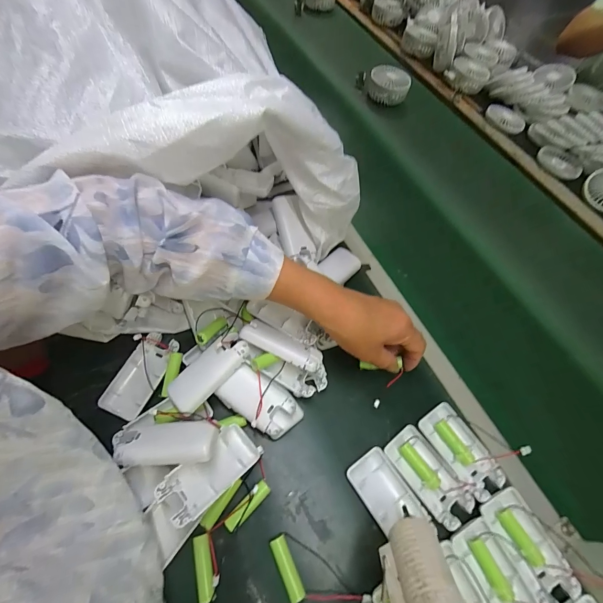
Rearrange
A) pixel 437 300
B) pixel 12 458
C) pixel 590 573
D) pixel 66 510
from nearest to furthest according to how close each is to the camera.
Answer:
pixel 12 458 → pixel 66 510 → pixel 590 573 → pixel 437 300

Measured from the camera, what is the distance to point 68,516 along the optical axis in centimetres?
21.5

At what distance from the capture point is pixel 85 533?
221 millimetres

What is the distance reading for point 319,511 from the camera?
0.33 metres

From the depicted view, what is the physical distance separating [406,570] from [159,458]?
0.22 meters

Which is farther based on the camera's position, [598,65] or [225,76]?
[598,65]

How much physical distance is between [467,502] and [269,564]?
0.667 ft

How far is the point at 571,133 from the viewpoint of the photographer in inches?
25.95

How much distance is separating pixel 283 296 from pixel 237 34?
1.182 feet

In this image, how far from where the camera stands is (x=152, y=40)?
31.2cm

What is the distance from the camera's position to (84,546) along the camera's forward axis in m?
0.22

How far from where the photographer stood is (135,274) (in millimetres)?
300

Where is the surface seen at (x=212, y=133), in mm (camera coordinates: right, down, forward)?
(-77, -145, 280)

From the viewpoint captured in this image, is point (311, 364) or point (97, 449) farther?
point (311, 364)

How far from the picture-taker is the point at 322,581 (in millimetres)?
298

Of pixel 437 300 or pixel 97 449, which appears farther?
pixel 437 300

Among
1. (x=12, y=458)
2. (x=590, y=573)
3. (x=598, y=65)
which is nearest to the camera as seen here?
(x=12, y=458)

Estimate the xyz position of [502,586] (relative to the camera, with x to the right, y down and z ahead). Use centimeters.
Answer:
(18.4, 26.0, 29.6)

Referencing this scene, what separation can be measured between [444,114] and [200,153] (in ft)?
1.82

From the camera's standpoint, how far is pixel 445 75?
2.491ft

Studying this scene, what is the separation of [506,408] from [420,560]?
0.28 metres

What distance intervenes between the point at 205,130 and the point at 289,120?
0.256 feet

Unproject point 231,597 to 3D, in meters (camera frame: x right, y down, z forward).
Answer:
(-0.062, 0.262, 0.288)
